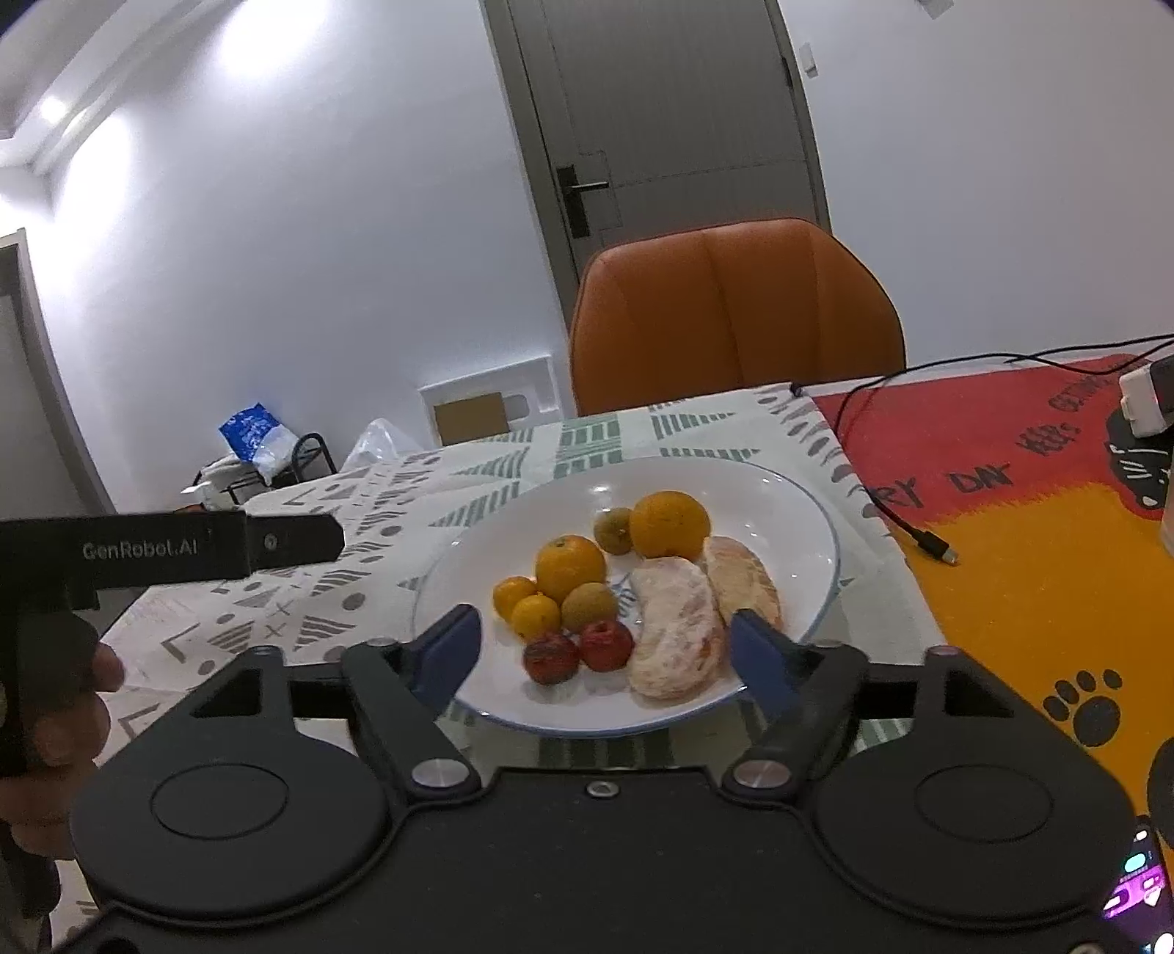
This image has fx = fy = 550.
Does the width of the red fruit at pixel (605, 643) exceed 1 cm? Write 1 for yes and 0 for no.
1
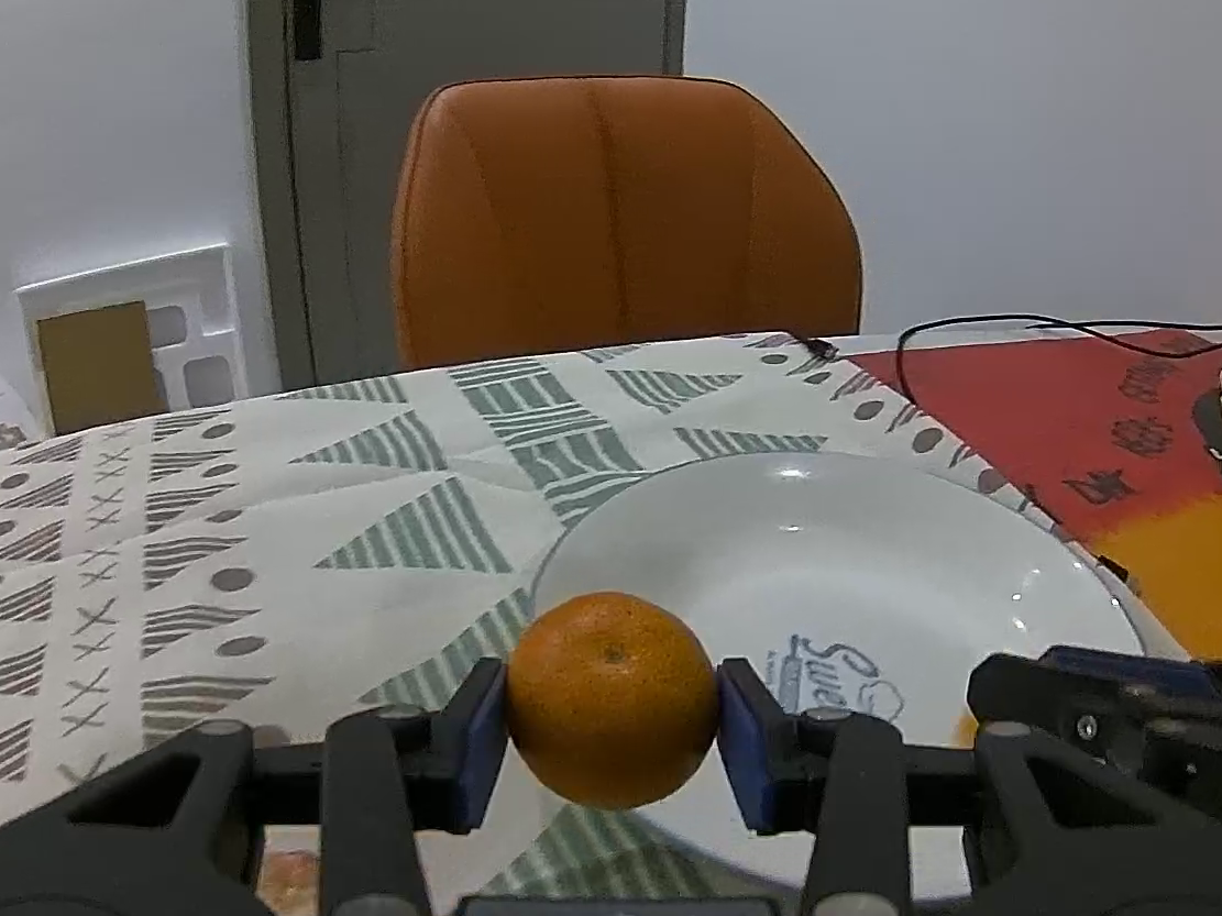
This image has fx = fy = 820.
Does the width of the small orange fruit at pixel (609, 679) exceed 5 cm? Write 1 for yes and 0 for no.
0
